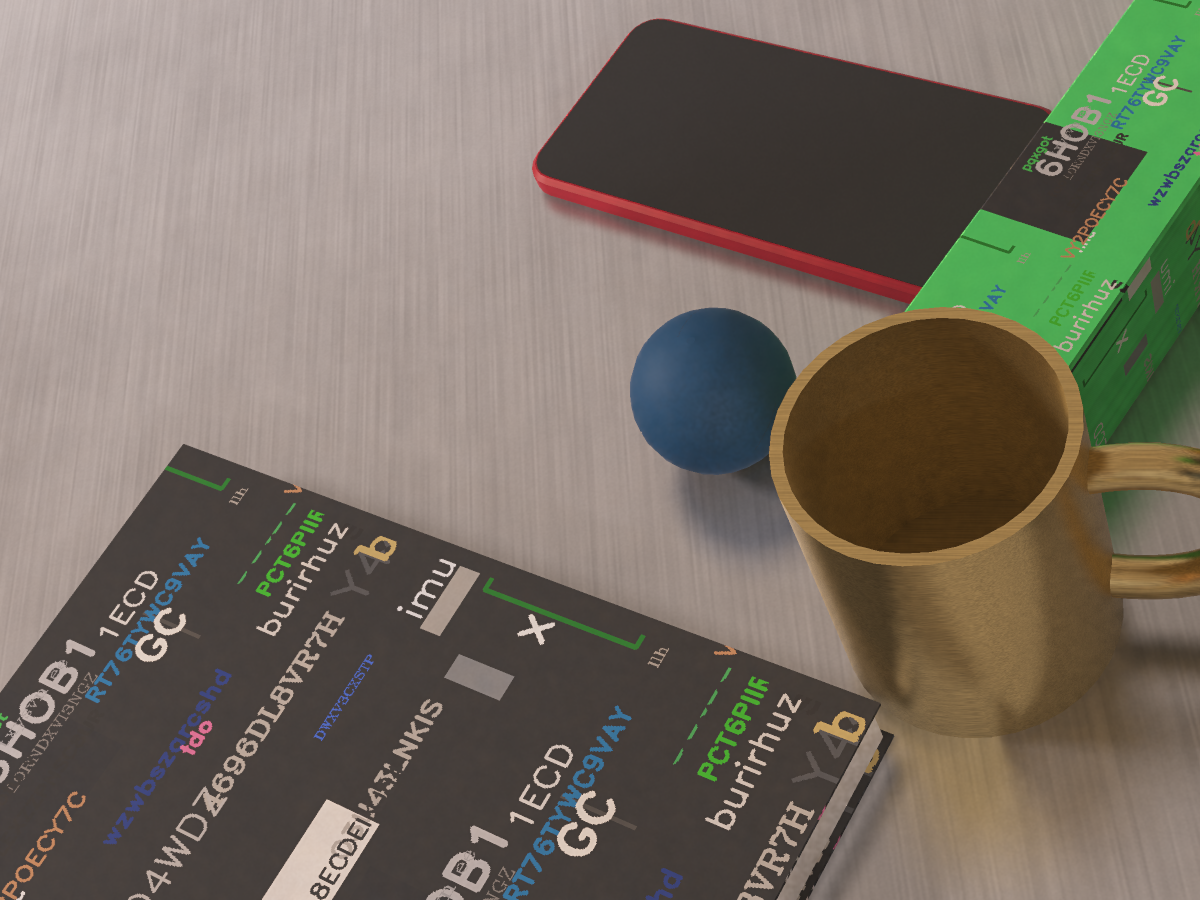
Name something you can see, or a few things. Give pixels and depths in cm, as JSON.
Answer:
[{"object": "phone", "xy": [785, 154], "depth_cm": 58.5}]

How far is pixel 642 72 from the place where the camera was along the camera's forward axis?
0.623m

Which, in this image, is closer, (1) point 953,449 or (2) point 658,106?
(1) point 953,449

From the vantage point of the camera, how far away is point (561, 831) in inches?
18.56

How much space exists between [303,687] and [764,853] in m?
0.132

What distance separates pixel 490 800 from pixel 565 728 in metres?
0.024

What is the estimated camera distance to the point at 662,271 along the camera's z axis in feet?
1.919

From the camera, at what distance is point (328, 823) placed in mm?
492

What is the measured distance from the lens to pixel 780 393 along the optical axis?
1.680 feet

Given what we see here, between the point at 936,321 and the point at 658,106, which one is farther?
the point at 658,106

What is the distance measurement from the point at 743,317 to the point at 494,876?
152mm

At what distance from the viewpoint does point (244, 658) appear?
529 millimetres

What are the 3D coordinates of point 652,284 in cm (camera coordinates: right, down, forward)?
(1.5, -4.7, 58.3)

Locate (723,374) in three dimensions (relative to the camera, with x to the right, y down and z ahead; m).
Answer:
(0.030, -0.019, 0.505)

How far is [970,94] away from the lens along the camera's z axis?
57.6cm

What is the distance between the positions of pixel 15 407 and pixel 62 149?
0.113 meters

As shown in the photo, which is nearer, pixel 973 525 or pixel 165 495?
pixel 973 525

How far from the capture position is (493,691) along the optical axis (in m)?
0.500
